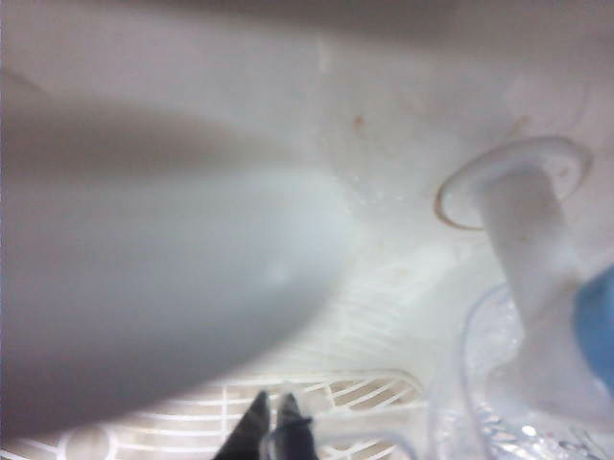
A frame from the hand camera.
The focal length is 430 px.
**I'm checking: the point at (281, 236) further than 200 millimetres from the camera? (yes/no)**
No

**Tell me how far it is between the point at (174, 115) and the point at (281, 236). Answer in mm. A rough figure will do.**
46 millimetres

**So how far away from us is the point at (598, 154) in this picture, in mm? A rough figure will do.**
91 millimetres

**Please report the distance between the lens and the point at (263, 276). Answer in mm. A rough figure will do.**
132 millimetres

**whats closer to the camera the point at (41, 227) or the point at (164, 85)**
The point at (164, 85)

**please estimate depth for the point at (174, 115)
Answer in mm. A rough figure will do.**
75 millimetres

